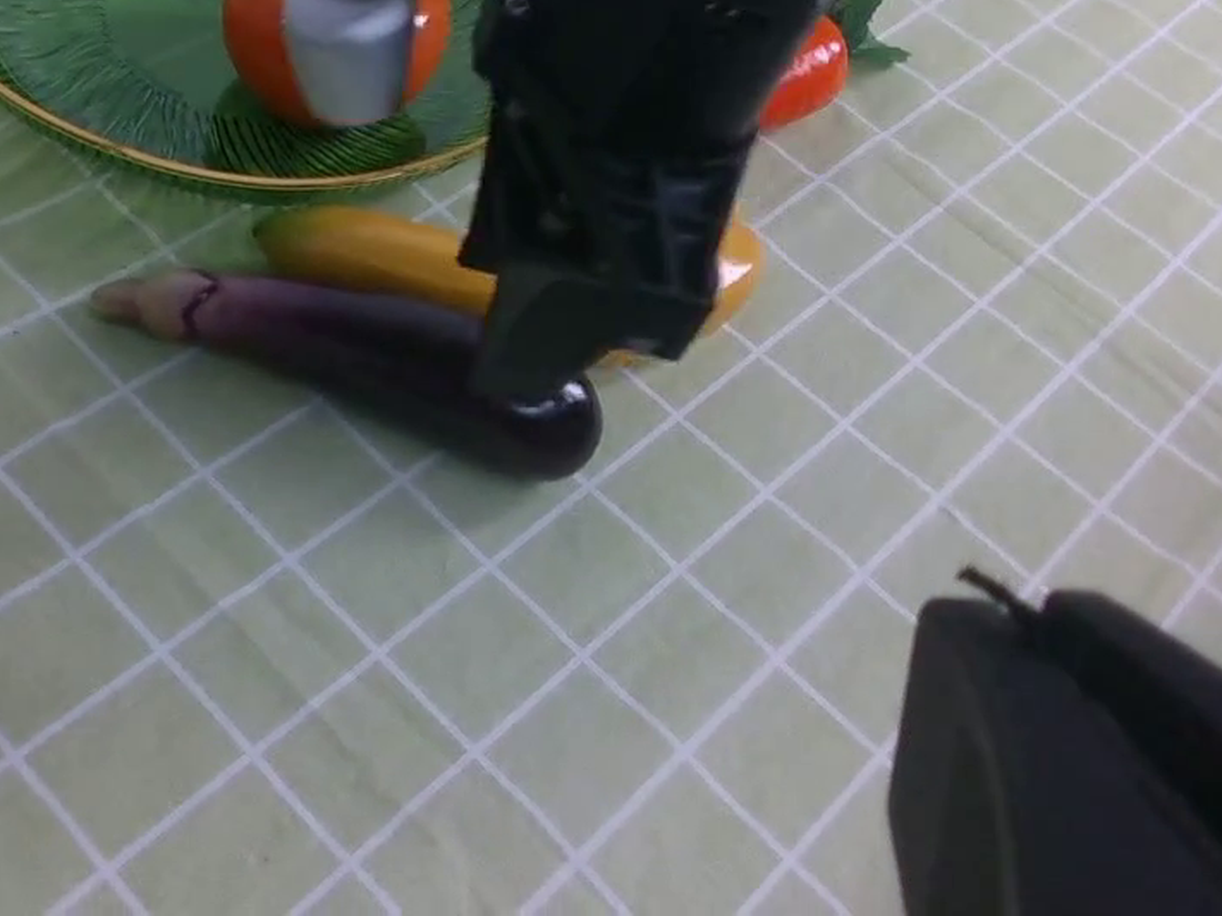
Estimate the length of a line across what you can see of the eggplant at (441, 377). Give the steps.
Actual size ≈ 15.0 cm
Edges: (168, 271), (601, 440)
Apparent size = sqrt((601 - 168)^2 + (440 - 271)^2) = 465 px
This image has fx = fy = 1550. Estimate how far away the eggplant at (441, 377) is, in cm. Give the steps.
Distance from the camera = focal length * actual size / apparent size = 1550 * 15.0 / 465 = 50.0 cm
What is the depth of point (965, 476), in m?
0.563
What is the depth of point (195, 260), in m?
0.554
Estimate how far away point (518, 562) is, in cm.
49.6
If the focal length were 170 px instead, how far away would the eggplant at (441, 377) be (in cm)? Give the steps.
Distance from the camera = focal length * actual size / apparent size = 170 * 15.0 / 465 = 5.5 cm
